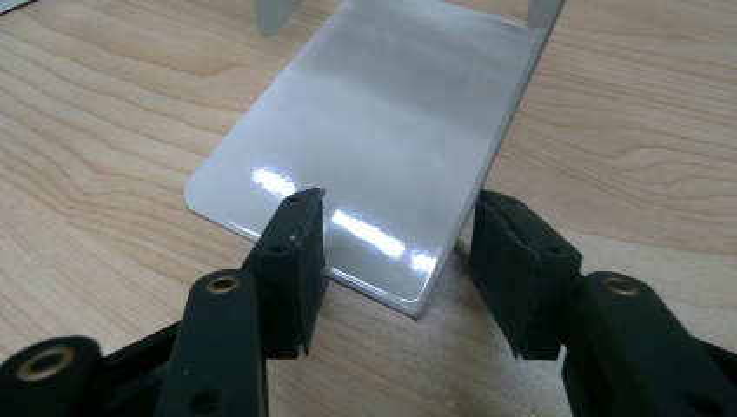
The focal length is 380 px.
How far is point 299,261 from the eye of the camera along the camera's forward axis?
71 mm

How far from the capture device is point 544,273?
68 mm

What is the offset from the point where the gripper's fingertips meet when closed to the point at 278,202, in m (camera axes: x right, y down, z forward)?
(-0.037, -0.008, 0.008)

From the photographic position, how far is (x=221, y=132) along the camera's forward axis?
13.7 centimetres

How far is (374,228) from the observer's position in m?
0.115

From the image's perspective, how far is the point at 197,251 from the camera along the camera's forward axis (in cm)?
11.3

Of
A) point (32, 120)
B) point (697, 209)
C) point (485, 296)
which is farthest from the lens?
point (32, 120)

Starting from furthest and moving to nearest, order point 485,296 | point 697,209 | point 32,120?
point 32,120 > point 697,209 > point 485,296

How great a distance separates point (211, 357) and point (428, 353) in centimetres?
6.3

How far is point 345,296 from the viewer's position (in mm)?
106

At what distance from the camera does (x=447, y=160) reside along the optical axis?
0.127 m

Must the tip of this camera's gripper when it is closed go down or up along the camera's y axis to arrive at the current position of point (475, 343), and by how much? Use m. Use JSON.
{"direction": "down", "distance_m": 0.029}

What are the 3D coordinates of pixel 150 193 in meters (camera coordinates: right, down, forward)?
(-0.072, -0.005, 0.124)

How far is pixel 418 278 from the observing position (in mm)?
107

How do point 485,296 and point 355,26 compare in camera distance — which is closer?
point 485,296

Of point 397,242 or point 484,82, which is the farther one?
point 484,82

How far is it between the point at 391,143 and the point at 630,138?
8.4cm

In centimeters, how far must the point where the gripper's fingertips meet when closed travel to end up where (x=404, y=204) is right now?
1.1

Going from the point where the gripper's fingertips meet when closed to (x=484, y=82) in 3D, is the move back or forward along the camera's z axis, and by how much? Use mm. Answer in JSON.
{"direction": "forward", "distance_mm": 33}

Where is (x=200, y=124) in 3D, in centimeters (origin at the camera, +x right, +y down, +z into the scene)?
(-6.2, -3.1, 13.9)

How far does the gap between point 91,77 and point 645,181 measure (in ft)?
0.694

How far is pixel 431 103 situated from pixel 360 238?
0.061 m

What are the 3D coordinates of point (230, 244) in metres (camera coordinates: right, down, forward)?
(-0.042, 0.011, 0.114)

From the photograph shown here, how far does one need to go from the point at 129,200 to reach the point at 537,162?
0.136 metres

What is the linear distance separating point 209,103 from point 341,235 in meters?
0.078

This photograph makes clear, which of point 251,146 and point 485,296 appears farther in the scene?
point 251,146

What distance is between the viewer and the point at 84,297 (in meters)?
0.107
